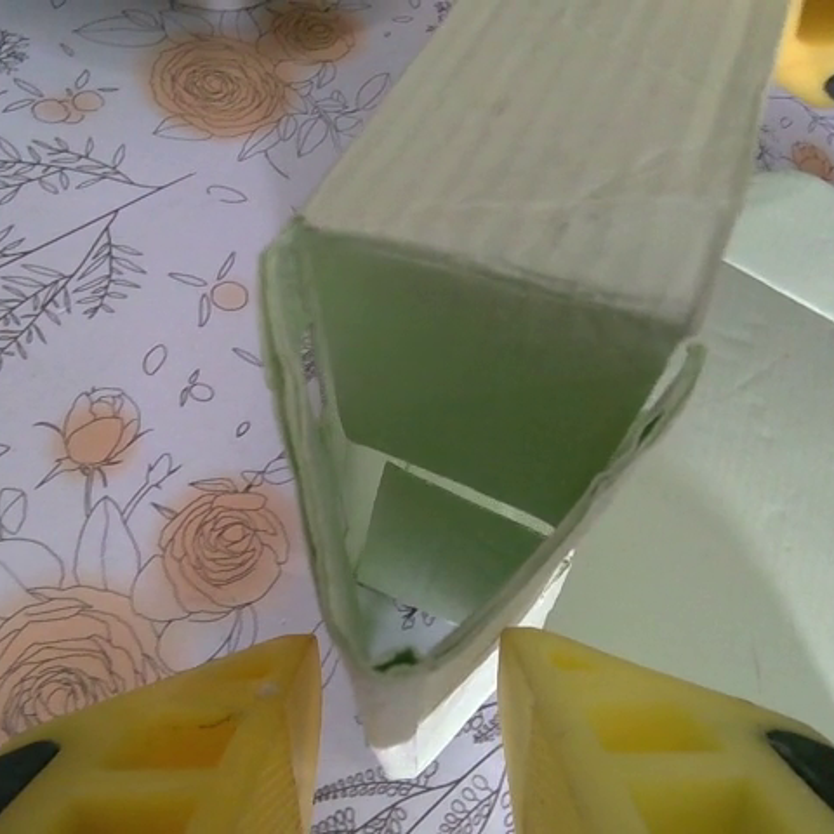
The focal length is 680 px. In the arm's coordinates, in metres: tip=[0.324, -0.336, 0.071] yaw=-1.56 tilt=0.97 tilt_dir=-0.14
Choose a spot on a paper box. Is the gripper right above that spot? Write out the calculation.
Paper box: pixel (492, 277)
Spot straight below the gripper: (356, 705)
Error right in the image ~ -0.003 m
Error up in the image ~ 0.025 m
Image right, in the arm's axes = (cos(yaw), sin(yaw)) = (cos(-1.56), sin(-1.56)) = (0.011, -1.000)
Image up, in the arm's axes = (-sin(yaw), cos(yaw)) = (1.000, 0.011)
Move = error right * image right + error up * image up = -0.003 * (0.011, -1.000) + 0.025 * (1.000, 0.011) = (0.025, 0.003) m
Target = tip + move = (0.324, -0.336) + (0.025, 0.003) = (0.349, -0.333) m
Distance to move = sqrt(0.025**2 + 0.003**2) = 0.025 m
Lined up (within 0.02 m)? 0.025 >= 0.02, so no
